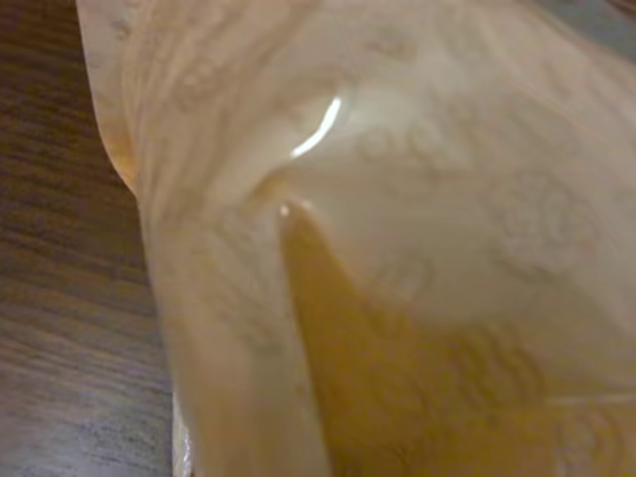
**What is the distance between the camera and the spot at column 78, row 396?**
Around 11.5 centimetres.

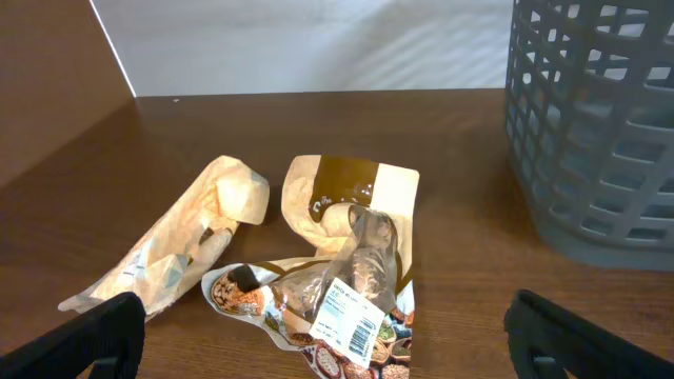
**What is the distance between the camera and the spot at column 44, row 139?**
Around 52.1 centimetres.

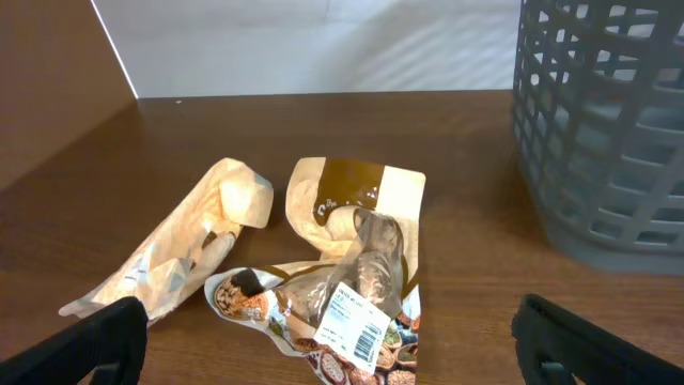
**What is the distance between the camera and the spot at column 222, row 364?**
Around 24.6 centimetres.

